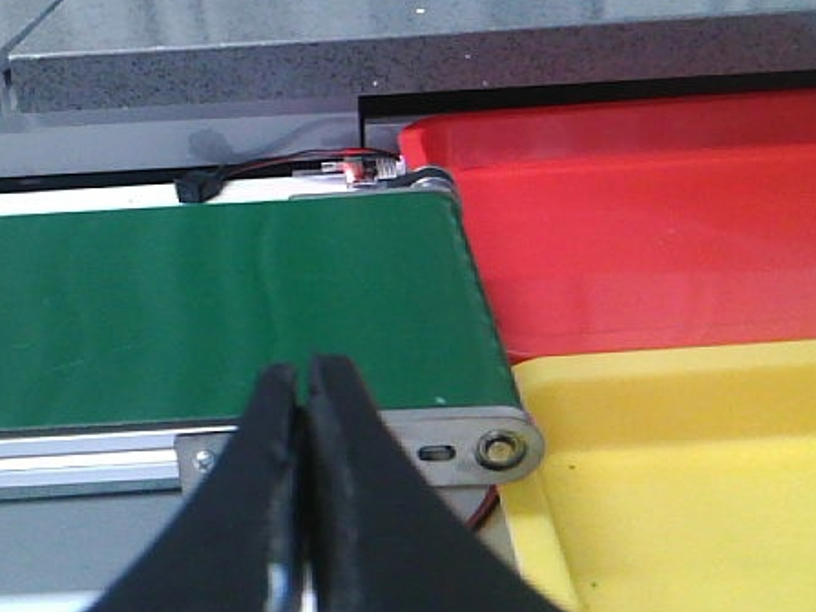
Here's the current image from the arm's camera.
> how much do we shift the wrist sideways to center the fingers on the yellow tray located at [701, 503]
Report lengths in cm. Answer in a sentence.
It comes to 14.0 centimetres to the right.
> vertical offset, wrist-cam image, gripper line to the yellow tray located at [701, 503]
Report lengths in cm. Tell me briefly.
Estimate: 14.5 centimetres down.
> Which is nearer the gripper: the green conveyor belt, or the red tray located at [690, 220]? Answer in a sentence.
Go with the green conveyor belt.
> How much reach is still needed along the approach axis to get level with the yellow tray located at [701, 503] (cm)? Answer in a sentence.
That'd be 15.8 centimetres.
